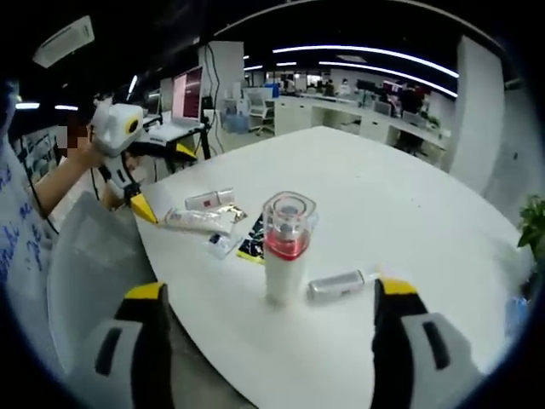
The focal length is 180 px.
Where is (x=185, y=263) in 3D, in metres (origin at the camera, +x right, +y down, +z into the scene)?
(-0.155, 0.108, 0.285)

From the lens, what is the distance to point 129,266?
0.267 meters

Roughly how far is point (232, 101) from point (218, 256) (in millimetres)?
4136

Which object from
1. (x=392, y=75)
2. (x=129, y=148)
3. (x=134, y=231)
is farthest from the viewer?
(x=392, y=75)

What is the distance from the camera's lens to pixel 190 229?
0.356 metres

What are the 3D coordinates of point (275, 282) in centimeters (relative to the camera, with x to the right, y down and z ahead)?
(0.5, 9.3, 19.7)

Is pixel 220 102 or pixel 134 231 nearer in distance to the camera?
pixel 134 231

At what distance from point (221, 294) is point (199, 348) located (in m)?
0.096

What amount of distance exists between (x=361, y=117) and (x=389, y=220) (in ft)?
6.971

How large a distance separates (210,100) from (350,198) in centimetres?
444.1

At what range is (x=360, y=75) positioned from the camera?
12.522 feet

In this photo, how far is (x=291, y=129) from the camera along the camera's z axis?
279.9 centimetres

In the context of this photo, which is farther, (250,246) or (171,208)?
(171,208)

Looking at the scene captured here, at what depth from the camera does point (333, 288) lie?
222 mm

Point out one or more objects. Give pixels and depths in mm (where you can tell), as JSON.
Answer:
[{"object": "small silver bottle", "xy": [335, 285], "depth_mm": 223}, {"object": "small white bottle", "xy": [209, 200], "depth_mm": 405}, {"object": "clear sachet", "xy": [223, 244]}, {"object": "potted plant", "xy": [532, 226]}, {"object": "white table", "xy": [383, 196], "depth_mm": 440}, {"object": "gold sachet", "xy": [237, 212], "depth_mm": 397}]

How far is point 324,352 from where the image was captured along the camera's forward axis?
16.6 cm

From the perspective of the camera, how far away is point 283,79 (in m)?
4.550

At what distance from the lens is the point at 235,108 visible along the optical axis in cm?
351.1
